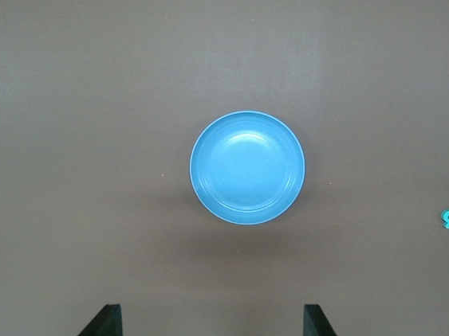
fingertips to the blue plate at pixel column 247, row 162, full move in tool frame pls Right 3.5 centimeters, up 8.4 centimeters, forward 38.9 centimeters.
